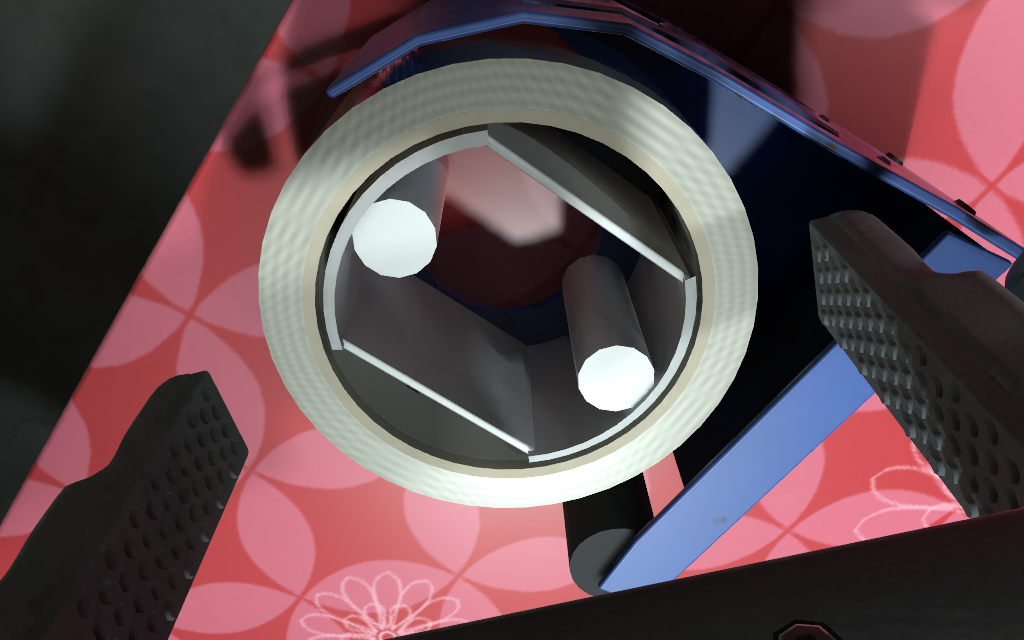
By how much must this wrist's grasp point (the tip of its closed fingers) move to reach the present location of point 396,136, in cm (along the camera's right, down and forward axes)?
(-2.0, -3.7, -0.6)

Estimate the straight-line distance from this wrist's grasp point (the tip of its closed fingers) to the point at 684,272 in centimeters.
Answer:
3.8

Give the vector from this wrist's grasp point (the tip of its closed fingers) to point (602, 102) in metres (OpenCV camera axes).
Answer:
(0.016, -0.042, -0.008)

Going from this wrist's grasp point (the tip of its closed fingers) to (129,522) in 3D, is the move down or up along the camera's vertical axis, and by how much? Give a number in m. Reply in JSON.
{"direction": "down", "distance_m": 0.025}

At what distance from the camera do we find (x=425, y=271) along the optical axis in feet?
0.693

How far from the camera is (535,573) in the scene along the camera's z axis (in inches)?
10.38

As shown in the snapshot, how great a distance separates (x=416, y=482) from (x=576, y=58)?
0.095 metres

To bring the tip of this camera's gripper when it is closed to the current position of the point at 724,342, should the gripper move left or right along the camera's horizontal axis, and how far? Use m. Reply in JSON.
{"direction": "right", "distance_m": 0.043}

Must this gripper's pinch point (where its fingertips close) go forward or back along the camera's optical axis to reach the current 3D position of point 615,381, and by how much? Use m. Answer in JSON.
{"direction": "forward", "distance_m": 0.020}

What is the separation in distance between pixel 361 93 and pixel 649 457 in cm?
9.6

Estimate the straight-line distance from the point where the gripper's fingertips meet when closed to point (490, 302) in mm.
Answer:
67

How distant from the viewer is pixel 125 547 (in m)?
0.117

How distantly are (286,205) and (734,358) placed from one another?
0.093 metres

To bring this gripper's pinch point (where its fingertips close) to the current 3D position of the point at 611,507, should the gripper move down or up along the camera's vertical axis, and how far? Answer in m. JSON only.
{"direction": "down", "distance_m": 0.039}

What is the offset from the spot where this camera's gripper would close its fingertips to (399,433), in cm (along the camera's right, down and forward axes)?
(-2.4, 2.0, 2.6)

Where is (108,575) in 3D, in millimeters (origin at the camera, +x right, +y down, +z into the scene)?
(-55, 35, 112)

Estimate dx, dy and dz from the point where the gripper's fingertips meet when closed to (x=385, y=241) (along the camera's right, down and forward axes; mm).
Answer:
(-24, -19, 4)

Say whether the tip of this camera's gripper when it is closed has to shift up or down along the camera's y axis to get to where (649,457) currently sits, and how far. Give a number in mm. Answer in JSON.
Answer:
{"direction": "down", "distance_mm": 26}

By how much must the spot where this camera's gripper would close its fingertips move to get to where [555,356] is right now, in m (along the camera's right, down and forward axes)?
(0.011, 0.005, 0.061)

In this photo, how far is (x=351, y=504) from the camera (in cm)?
25.0
